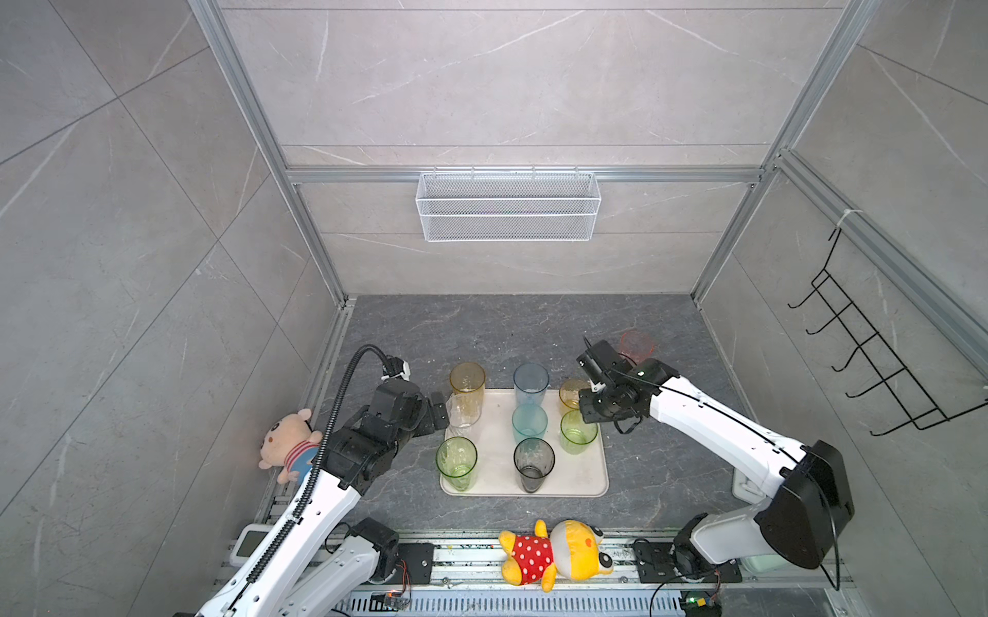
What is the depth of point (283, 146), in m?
0.90
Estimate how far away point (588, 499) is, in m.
0.83
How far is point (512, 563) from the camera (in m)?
0.69
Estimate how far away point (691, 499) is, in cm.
83.4
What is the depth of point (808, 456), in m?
0.44
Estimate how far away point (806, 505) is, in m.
0.40
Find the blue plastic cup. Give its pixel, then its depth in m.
(532, 378), 0.903 m
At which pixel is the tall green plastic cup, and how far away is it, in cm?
(456, 463), 85.1 cm
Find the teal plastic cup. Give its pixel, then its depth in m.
(528, 420), 0.917 m
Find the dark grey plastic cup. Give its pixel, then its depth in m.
(534, 459), 0.719 m
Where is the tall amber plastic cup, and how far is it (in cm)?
(467, 393), 86.0 cm
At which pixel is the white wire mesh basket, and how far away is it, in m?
(467, 213), 0.900 m
